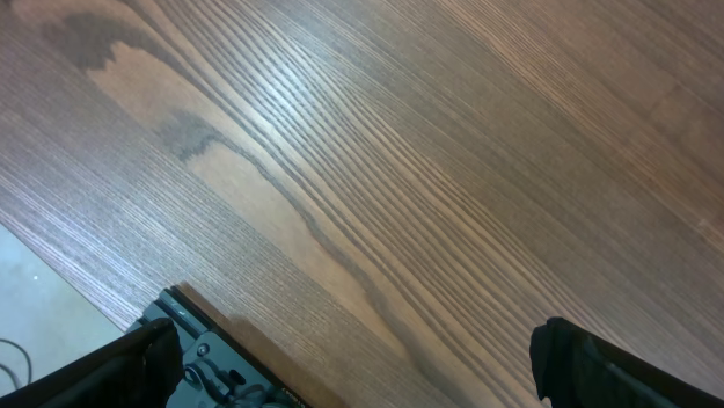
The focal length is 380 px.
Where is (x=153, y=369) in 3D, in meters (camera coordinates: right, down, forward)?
(-0.047, 0.037, 0.084)

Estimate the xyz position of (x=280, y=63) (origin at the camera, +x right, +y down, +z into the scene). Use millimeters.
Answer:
(-76, -131, 352)

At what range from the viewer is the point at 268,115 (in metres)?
0.35

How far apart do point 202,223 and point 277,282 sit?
8.6 centimetres

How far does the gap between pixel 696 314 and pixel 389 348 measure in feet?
0.94

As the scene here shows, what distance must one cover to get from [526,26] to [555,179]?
0.499 ft

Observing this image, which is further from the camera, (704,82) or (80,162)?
(704,82)

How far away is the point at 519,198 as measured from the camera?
0.35m

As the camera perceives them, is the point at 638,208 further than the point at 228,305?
Yes

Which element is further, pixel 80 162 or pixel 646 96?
pixel 646 96

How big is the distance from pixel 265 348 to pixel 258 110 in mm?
213

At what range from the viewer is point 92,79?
0.34 metres

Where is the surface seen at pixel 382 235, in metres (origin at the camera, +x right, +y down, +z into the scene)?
(0.019, 0.029, 0.340)

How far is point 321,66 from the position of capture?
353mm

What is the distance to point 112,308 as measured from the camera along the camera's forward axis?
1.069ft

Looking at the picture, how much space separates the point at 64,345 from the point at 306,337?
0.691 ft

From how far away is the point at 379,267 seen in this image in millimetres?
338

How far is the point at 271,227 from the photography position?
1.107 feet

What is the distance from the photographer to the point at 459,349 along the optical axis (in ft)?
1.09

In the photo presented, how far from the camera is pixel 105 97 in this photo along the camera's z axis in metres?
0.34

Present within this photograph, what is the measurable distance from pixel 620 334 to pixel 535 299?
85 millimetres
